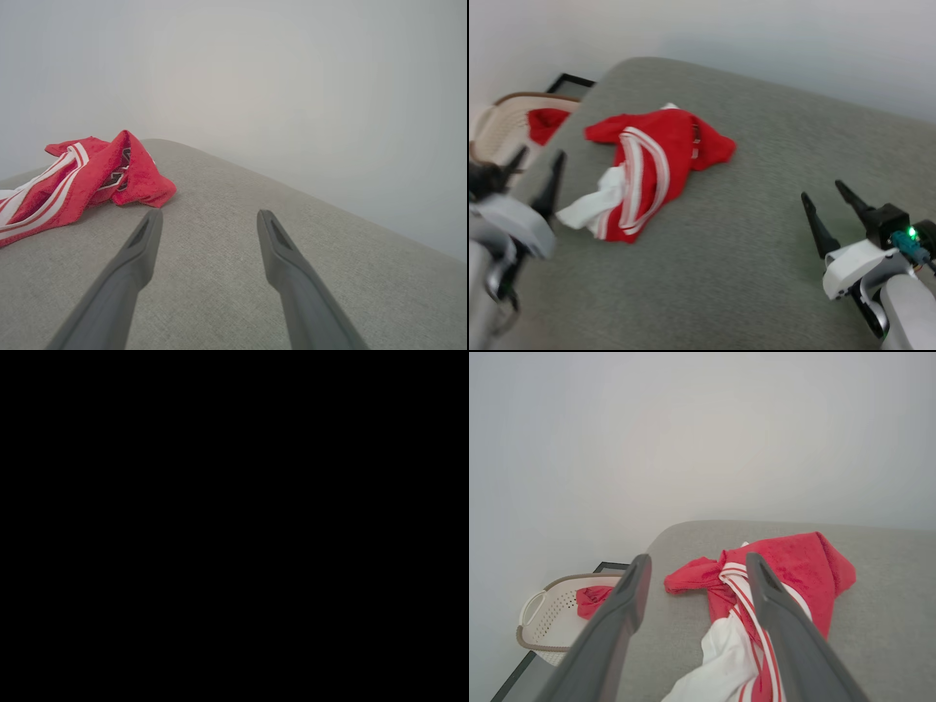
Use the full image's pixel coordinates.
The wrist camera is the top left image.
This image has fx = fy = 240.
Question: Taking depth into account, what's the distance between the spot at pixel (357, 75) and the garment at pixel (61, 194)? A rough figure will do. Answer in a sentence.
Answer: I'd say 0.49m.

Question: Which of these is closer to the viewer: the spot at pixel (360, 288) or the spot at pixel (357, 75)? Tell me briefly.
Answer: The spot at pixel (360, 288).

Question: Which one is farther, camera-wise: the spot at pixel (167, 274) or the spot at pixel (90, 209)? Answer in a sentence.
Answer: That would be the spot at pixel (90, 209).

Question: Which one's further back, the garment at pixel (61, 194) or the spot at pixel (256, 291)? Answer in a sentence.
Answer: The more distant is the garment at pixel (61, 194).

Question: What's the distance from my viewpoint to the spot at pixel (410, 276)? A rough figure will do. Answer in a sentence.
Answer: I'd estimate 0.26m.

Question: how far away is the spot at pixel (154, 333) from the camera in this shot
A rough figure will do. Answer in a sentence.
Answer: It's roughly 0.18m from the lens.

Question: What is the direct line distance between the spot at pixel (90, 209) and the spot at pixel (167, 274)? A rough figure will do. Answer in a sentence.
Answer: I'd say 0.15m.

